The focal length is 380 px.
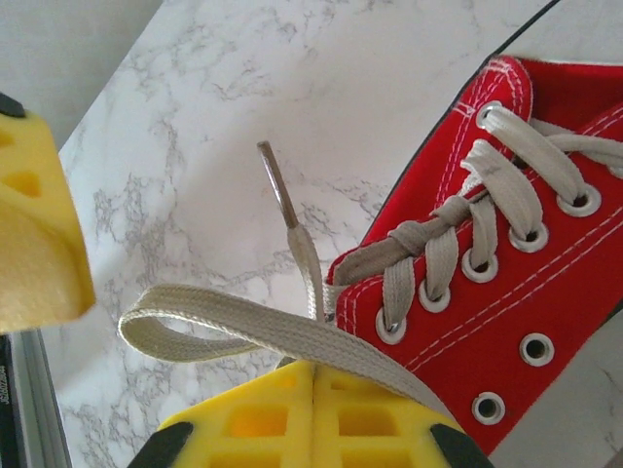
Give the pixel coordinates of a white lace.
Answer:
[225, 329]

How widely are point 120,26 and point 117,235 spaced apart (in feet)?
1.164

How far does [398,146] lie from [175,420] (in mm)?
161

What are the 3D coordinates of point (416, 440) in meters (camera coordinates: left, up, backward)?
(-0.017, -0.032, -0.060)

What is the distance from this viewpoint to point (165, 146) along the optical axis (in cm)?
32.3

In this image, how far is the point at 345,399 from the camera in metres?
0.073

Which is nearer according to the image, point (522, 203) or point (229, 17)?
point (522, 203)

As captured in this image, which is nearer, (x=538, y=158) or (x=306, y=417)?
(x=306, y=417)

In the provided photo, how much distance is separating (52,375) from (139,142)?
8.17 inches

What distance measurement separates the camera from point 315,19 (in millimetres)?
271

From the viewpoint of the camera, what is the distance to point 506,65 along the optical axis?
0.420ft

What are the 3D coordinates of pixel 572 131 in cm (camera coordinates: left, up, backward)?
(-7.7, 3.1, -11.2)

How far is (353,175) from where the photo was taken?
0.200m

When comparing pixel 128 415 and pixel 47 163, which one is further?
pixel 128 415

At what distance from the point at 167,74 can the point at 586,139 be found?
375 mm

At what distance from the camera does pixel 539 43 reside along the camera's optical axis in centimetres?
12.2

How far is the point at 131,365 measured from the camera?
24.1 cm

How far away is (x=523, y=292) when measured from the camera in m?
0.097
